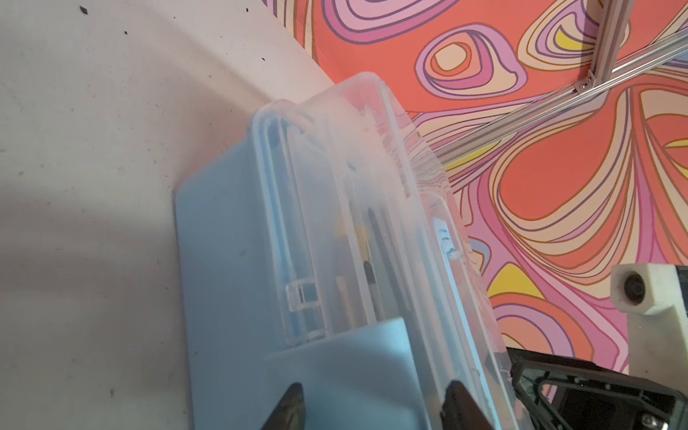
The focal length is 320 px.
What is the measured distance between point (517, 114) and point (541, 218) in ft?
0.791

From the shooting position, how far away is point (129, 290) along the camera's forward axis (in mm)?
151

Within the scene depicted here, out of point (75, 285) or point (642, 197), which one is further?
point (642, 197)

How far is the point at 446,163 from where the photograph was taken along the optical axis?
0.816m

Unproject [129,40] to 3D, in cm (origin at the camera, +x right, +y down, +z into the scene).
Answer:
(-12.3, -9.5, 20.0)

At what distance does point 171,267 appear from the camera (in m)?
0.170

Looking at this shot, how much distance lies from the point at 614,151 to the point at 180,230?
807 millimetres

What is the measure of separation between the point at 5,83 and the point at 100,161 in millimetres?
38

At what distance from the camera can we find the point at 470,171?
784mm

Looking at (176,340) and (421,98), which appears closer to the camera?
(176,340)

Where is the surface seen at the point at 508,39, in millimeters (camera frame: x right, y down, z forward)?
(299, -295, 558)

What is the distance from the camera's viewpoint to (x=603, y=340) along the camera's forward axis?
22.10 inches

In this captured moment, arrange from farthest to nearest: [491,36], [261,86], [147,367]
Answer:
[491,36] → [261,86] → [147,367]

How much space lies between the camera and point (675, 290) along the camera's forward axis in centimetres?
18.5

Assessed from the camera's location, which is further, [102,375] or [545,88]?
[545,88]

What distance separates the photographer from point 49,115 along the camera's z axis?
150 millimetres

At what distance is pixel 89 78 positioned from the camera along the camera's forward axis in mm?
171

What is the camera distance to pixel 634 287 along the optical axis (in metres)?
0.206

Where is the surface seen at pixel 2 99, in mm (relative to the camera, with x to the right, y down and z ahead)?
(-132, -42, 138)

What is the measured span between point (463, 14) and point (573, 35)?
0.851ft

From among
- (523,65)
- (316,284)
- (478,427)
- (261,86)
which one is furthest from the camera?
(523,65)

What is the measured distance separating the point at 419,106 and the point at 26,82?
61.1 centimetres

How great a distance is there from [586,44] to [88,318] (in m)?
0.834
